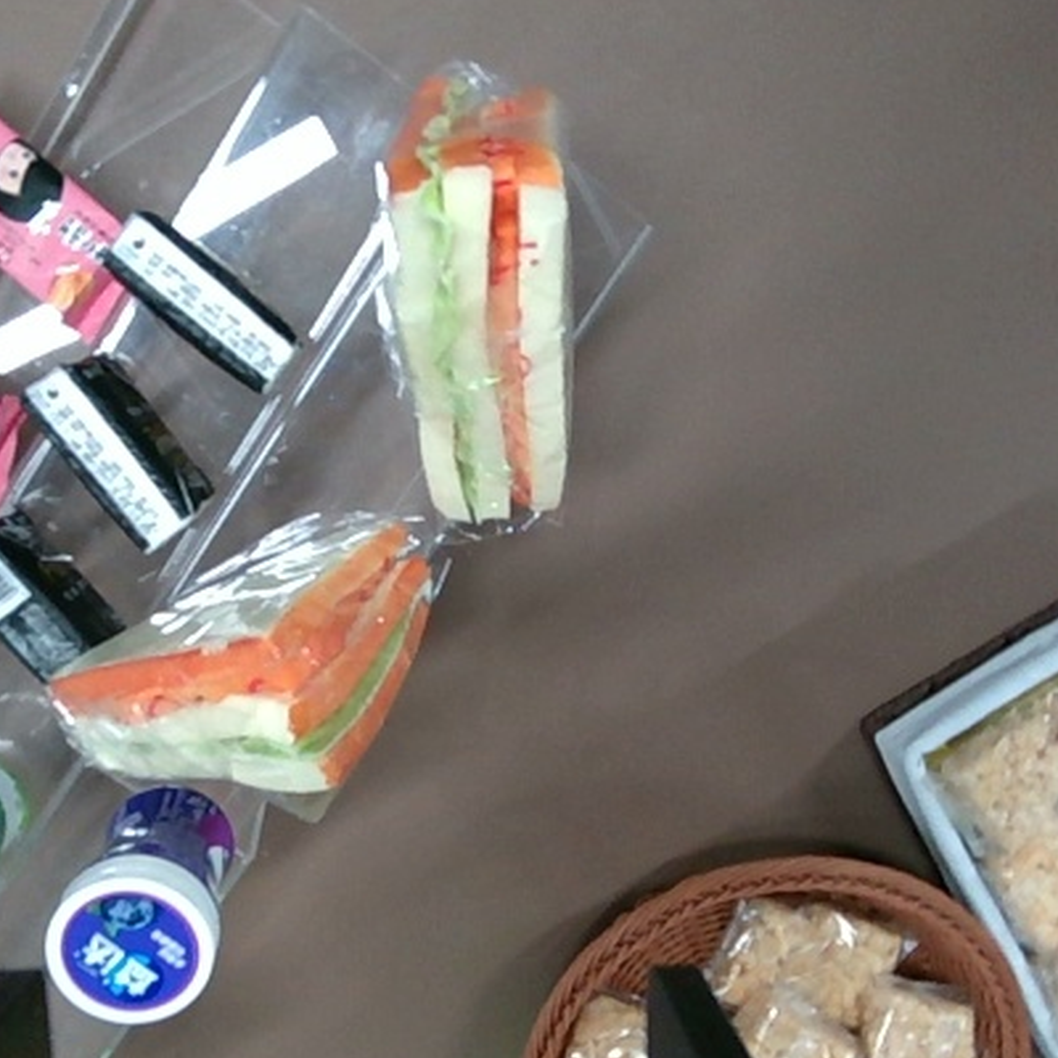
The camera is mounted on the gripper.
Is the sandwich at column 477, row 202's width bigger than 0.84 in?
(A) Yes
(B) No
(A)
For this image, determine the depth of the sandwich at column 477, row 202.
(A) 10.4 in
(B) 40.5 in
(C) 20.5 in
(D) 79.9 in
(A)
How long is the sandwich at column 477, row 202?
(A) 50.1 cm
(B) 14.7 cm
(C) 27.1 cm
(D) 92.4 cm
(B)
